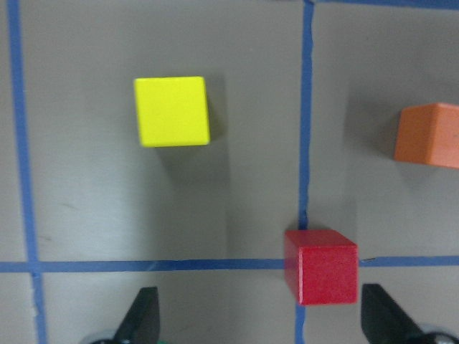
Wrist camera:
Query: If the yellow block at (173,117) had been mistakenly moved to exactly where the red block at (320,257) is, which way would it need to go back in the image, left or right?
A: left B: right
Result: A
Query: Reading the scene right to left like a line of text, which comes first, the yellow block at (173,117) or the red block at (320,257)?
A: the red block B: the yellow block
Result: A
